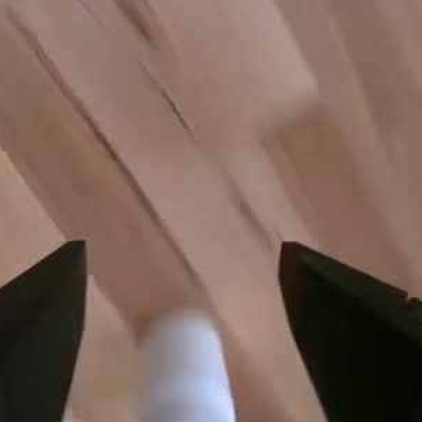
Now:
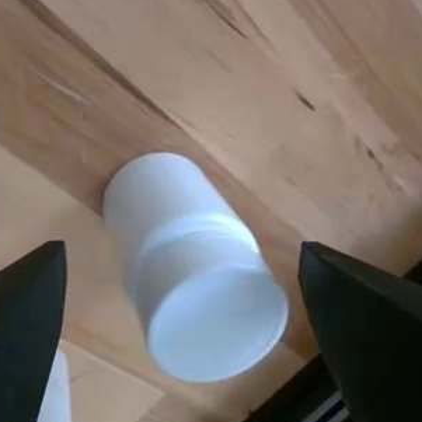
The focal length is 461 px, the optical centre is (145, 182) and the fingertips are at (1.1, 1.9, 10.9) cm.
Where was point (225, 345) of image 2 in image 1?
out of view
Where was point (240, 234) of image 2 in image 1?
[225, 410]
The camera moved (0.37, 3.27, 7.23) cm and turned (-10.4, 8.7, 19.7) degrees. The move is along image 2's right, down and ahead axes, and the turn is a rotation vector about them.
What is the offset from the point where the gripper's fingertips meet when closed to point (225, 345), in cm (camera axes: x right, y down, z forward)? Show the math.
Same point in image 1: out of view, so can't triangulate
Depth ≈ 11.1 cm
Right of the camera = (x - centre x) · depth / focal length = (225 - 145) · 11.1 / 461 = 1.9 cm
Down from the camera = (y - centre y) · depth / focal length = (345 - 182) · 11.1 / 461 = 3.9 cm
Offset = (right, down, depth) - fingertips = (1.9, 3.9, 11.1) - (1.1, 1.9, 10.9) = (0.8, 2.0, 0.2) cm
If I closed now, would that point be between the fingertips? no
